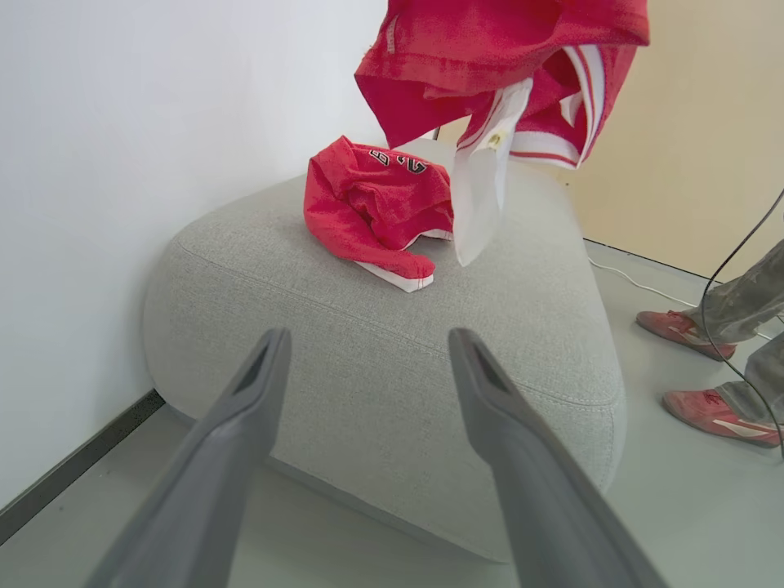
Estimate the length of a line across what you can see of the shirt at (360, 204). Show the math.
Real span ≈ 15.7 cm
Edges: (305, 185), (438, 233)
Apparent span = √((438 − 305)² + (233 − 185)²) = 141 px
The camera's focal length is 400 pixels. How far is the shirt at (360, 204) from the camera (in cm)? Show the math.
Depth = focal length × real span ÷ apparent span = 400 × 15.7 ÷ 141 = 44.5 cm
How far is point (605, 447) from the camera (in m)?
0.367
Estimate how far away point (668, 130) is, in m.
1.609
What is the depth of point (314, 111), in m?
0.748
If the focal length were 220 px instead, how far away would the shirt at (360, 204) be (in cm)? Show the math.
Depth = focal length × real span ÷ apparent span = 220 × 15.7 ÷ 141 = 24.5 cm
